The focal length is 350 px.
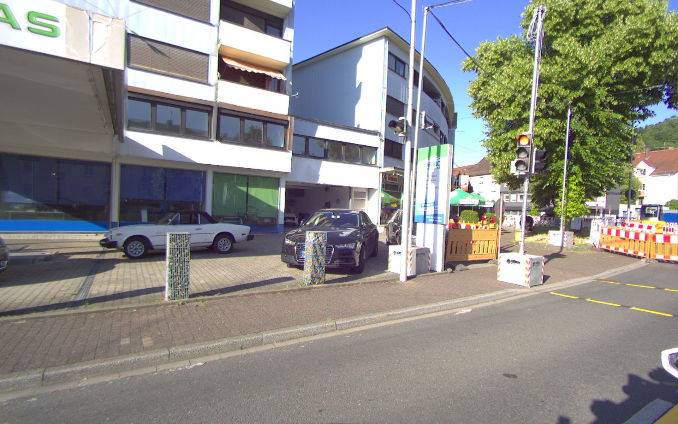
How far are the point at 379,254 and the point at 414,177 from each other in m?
2.86

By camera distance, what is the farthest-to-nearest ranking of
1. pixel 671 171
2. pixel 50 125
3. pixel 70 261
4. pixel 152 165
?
pixel 671 171, pixel 152 165, pixel 50 125, pixel 70 261

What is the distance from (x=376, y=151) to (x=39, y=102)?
52.1 ft

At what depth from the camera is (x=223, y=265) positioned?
832 centimetres

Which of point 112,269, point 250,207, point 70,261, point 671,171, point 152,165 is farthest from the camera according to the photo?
point 671,171

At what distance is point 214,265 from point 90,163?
9.69m

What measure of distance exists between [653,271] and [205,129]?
16.8 m

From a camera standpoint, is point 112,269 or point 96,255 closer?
point 112,269

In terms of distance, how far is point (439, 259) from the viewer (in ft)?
34.5

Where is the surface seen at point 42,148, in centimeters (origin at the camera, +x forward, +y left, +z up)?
(1309, 1127, 238)

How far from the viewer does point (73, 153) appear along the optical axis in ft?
44.6

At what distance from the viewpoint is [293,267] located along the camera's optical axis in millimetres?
8060

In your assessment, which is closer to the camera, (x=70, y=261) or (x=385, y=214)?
(x=70, y=261)

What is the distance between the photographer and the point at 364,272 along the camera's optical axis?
8009 millimetres

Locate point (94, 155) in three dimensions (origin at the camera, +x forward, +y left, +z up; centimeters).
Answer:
(1394, 992, 226)

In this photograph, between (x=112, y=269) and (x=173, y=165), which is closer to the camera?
(x=112, y=269)

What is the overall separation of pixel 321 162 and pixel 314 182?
10.1ft

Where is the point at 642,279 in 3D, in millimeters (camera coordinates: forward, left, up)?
(8682, -7510, -1558)

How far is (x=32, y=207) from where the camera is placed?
1309 centimetres

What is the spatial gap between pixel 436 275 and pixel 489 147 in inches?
458

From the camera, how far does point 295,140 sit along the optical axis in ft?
79.3

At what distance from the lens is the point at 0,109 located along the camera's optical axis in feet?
34.5

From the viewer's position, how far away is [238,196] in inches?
676
